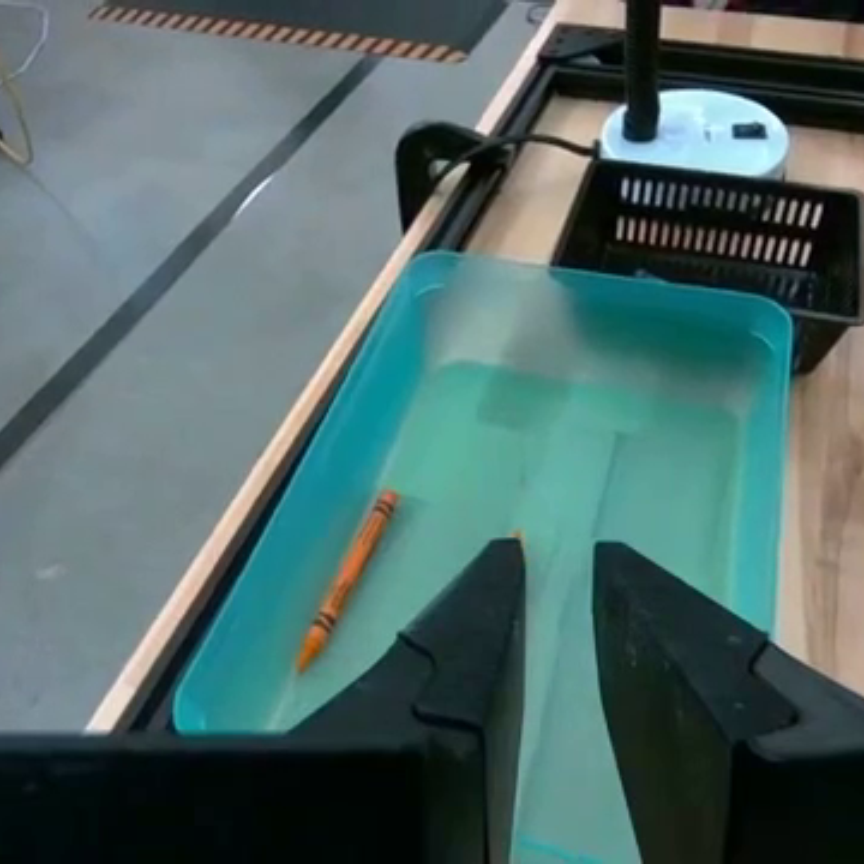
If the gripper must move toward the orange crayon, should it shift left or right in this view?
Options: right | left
left
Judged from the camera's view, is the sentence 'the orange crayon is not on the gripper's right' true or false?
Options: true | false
true
